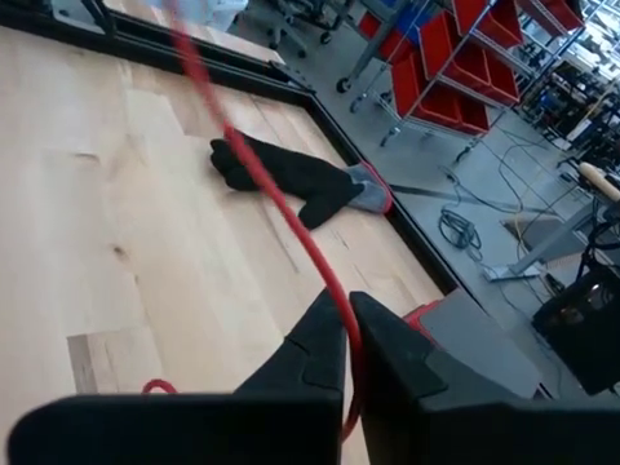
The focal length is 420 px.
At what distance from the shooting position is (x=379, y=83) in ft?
11.142

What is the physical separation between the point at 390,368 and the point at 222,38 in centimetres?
66.5

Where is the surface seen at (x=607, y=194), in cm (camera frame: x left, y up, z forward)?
(-136.2, 17.4, 190.4)

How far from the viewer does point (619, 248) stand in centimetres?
214.0

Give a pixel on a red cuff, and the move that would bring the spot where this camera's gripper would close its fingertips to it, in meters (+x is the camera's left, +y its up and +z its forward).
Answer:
[379, 190], offset (-0.071, 0.068, 0.386)

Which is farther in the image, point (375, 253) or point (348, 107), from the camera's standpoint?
point (348, 107)

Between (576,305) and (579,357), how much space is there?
0.259 m

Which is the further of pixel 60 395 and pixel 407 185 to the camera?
pixel 407 185

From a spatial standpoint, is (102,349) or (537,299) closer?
(102,349)

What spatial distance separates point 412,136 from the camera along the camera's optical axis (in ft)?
11.622

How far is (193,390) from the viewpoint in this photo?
232 millimetres

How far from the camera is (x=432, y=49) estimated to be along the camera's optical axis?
2.814 metres

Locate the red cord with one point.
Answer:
(295, 222)

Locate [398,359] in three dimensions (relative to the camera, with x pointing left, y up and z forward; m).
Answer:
(-0.015, -0.021, 0.069)

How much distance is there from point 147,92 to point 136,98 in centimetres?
2.3

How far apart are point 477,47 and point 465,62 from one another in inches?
4.68

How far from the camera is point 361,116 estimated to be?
3.186 meters

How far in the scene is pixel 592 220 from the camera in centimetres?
222.3

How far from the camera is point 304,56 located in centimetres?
350.8
